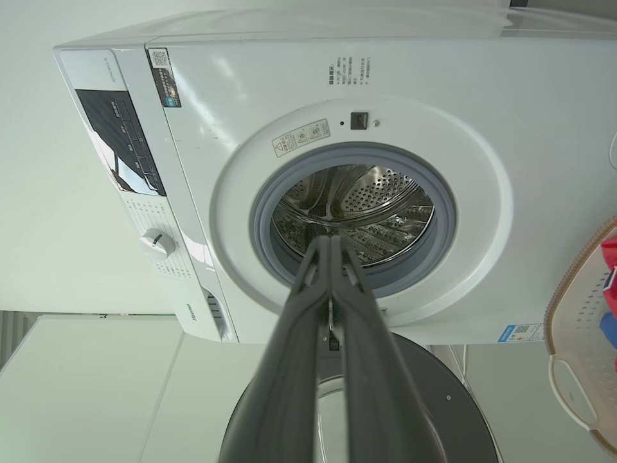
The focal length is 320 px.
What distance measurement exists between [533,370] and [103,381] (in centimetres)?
159.4

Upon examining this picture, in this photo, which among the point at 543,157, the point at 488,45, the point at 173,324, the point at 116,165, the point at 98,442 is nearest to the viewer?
the point at 488,45

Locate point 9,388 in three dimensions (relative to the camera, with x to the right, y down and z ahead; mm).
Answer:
(-1278, 669, 1369)

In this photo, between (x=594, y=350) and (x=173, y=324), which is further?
(x=173, y=324)

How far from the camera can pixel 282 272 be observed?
0.602m

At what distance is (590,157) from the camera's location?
40.4cm

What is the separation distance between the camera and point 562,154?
403 millimetres

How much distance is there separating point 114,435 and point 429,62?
4.963ft

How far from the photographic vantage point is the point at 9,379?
141.2 cm

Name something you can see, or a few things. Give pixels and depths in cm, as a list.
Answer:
- door (456, 411): 54.2 cm

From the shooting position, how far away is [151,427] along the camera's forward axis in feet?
3.909

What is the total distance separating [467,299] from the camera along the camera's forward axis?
23.54 inches

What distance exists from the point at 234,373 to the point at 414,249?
106.1 cm

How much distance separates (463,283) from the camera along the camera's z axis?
23.20 inches

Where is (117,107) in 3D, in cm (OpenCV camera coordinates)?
(-24.2, -15.7, 40.8)

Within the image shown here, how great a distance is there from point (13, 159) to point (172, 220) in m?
1.066

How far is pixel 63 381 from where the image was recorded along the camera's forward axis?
139.1 centimetres

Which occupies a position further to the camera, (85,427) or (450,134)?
(85,427)
